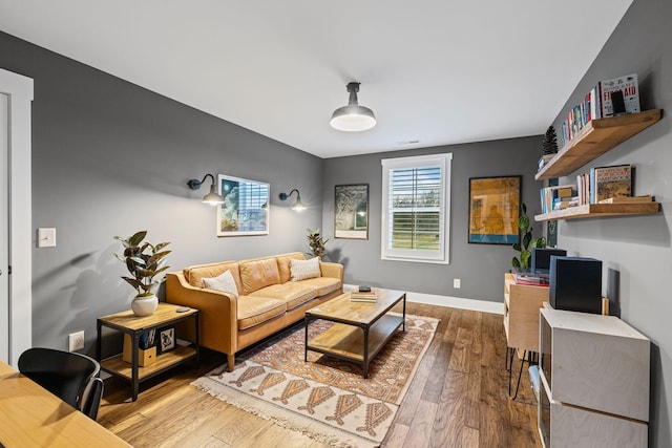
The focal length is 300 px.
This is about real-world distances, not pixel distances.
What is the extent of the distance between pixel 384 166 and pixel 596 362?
3.98 metres

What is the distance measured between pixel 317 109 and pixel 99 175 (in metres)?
2.06

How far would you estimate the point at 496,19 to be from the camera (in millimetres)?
1781

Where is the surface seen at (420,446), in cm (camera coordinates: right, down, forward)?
(49, 129, 175)

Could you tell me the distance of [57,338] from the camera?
7.26 feet

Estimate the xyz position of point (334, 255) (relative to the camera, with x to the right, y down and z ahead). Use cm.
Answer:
(-3, 57, 548)

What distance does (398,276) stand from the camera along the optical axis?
492 centimetres

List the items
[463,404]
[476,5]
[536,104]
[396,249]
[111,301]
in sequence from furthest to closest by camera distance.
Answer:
[396,249] → [536,104] → [111,301] → [463,404] → [476,5]

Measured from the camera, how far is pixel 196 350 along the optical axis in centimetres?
256

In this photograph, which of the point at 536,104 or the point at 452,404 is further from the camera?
the point at 536,104

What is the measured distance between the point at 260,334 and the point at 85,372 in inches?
72.7

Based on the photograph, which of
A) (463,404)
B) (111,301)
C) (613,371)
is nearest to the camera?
(613,371)

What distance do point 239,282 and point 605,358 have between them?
10.3ft

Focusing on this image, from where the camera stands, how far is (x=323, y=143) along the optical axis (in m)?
4.56

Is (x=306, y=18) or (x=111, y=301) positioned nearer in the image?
(x=306, y=18)

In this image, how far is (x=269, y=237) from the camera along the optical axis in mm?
4332

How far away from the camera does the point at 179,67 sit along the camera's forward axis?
2.38 meters

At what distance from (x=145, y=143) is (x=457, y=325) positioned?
3.94 m

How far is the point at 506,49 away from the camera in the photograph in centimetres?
209

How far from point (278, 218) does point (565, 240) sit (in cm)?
347

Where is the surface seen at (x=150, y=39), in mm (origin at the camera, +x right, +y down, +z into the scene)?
(-1241, -1237, 2014)

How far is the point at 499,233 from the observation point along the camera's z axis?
13.8ft

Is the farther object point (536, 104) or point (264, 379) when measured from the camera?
point (536, 104)
